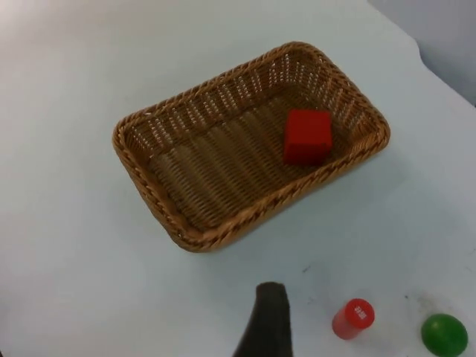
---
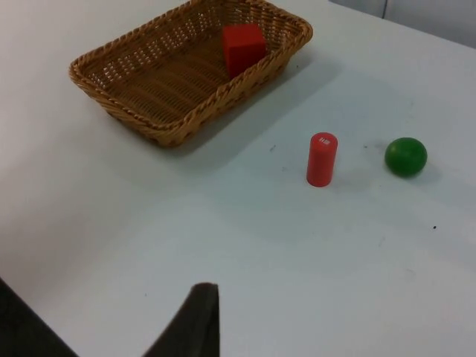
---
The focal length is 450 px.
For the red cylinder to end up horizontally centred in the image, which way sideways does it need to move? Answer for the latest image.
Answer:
Left.
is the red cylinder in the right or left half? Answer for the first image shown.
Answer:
Right.
